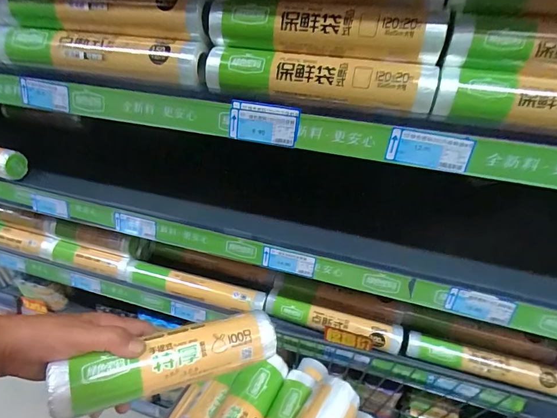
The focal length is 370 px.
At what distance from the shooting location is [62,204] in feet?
2.196

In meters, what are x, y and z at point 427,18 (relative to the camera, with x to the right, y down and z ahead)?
(0.143, -0.184, 0.381)

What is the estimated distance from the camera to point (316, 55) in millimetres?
419

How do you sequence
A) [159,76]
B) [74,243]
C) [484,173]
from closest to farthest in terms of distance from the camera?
[484,173] → [159,76] → [74,243]

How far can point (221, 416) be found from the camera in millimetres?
473

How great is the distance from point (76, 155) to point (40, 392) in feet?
2.452

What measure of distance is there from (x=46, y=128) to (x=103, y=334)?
2.366ft

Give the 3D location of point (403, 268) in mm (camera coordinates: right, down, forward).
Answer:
(181, 87, 559)

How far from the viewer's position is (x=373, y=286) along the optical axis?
1.857 ft

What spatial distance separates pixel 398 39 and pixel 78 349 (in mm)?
436

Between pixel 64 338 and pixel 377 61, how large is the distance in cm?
41.4

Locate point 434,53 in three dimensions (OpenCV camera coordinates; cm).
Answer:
(15.4, -15.5, 39.1)

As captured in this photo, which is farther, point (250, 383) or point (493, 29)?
point (250, 383)

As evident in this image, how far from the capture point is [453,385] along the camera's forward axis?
64.6cm

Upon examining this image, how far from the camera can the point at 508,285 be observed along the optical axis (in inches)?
21.11

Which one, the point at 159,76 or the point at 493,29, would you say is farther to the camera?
the point at 159,76

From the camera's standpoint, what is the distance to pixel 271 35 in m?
0.435

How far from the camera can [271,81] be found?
1.407 feet

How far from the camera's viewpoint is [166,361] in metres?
0.364

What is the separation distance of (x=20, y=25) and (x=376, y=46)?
0.480 metres

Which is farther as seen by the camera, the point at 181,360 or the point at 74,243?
the point at 74,243

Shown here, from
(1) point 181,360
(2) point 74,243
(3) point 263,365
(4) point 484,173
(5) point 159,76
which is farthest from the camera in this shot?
(2) point 74,243

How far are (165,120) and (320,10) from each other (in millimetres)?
232
